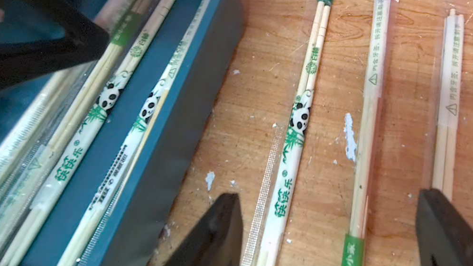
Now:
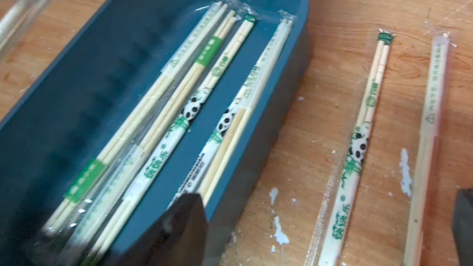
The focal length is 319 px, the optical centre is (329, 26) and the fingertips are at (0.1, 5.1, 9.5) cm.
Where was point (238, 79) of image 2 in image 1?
[162, 57]
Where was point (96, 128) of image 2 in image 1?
out of view
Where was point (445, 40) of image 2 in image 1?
out of view
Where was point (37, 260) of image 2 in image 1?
out of view
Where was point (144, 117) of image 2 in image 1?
[52, 112]
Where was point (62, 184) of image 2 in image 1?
out of view
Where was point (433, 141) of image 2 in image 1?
[377, 102]
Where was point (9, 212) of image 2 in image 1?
out of view
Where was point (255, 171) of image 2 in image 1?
[184, 158]
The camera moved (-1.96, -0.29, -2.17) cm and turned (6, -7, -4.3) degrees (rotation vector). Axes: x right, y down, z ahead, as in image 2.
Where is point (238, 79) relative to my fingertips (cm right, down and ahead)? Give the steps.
In image 1: (162, 57)
Lens distortion: small
Without the rotation = (162, 57) rotated by (-6, 7, 4.3) degrees = (204, 78)
Shift in x = 204 − 238 = -34 px
Pixels from centre = 204 − 329 = -125 px
Depth = (focal length × move right − pixels from centre × move ahead) / shift = (319 × (-1.96) − (-125) × (-2.17)) / (-34) = (-625.24 − 271.25) / (-34) = -896.49 / (-34) = 26.4 cm
Right of the camera ≈ -7.5 cm
Down from the camera ≈ 4.1 cm
From the fingertips = (right, down, depth) − fingertips = (-7.5, 4.1, 26.4) − (0.1, 5.1, 9.5) = (-7.6, -1.0, 16.9) cm
Between the fingers? no
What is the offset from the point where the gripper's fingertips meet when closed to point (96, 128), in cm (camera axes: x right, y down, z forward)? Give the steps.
In image 1: out of view, so can't triangulate
Estimated depth ≈ 25.9 cm
Right of the camera ≈ -18.9 cm
Down from the camera ≈ 7.8 cm
From the fingertips = (right, down, depth) − fingertips = (-18.9, 7.8, 25.9) − (0.1, 5.1, 9.5) = (-19.0, 2.7, 16.4) cm
Between the fingers? no
